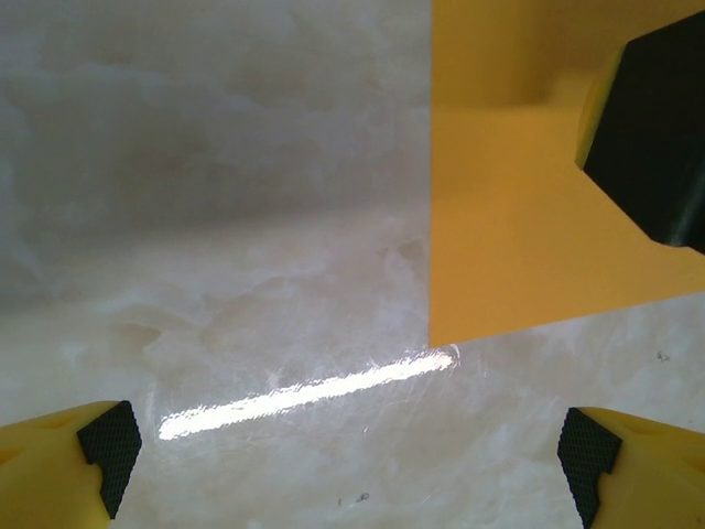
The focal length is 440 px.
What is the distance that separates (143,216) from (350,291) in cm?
7.2

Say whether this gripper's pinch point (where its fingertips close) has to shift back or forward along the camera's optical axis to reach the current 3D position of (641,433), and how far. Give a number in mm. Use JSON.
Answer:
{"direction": "back", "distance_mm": 17}

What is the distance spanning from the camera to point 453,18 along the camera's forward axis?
151mm

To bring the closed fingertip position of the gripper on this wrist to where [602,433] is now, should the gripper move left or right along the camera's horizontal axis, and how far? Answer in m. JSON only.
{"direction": "right", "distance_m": 0.047}

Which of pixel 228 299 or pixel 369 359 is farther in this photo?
pixel 369 359

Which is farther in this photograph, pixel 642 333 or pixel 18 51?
pixel 642 333

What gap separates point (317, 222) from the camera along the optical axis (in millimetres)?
147

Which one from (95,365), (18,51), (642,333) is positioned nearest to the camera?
(18,51)

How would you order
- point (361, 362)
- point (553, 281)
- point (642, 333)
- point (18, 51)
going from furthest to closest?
point (642, 333) → point (553, 281) → point (361, 362) → point (18, 51)

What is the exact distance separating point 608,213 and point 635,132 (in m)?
0.087

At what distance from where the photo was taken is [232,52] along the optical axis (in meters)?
0.127

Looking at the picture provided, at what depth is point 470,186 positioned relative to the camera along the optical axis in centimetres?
16.7

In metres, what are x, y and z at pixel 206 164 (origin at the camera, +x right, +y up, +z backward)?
(-0.042, 0.031, -0.131)

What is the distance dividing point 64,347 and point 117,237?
1.42 inches

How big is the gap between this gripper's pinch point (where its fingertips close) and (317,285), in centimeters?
6.5

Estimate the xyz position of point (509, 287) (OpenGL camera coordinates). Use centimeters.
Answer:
(7.0, -0.8, -18.3)

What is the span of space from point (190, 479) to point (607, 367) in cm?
20.0

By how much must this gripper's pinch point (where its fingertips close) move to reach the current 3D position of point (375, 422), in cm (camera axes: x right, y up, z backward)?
(1.1, -2.7, -7.8)

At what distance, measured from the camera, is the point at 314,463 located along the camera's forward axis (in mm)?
165

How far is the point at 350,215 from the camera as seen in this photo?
0.151 metres

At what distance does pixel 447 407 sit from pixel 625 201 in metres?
0.105

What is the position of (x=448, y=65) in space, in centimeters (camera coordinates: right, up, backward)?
(3.7, 7.2, -15.4)

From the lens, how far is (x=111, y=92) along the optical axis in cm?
11.8

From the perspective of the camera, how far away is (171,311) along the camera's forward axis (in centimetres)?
13.5

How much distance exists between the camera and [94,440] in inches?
3.13

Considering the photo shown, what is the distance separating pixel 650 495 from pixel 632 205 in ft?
0.272

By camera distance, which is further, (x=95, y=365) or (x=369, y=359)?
(x=369, y=359)
